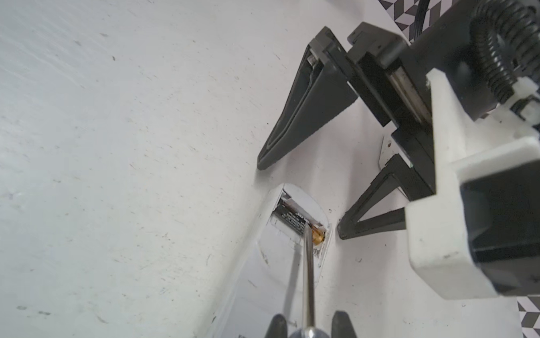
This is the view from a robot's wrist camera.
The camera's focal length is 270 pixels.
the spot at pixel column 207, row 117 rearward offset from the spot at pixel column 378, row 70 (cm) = 6
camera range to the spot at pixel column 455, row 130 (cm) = 10
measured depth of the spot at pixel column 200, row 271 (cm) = 15
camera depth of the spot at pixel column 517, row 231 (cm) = 7
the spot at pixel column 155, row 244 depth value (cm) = 15
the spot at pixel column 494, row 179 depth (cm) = 8
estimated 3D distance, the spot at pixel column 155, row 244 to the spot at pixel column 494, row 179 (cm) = 15
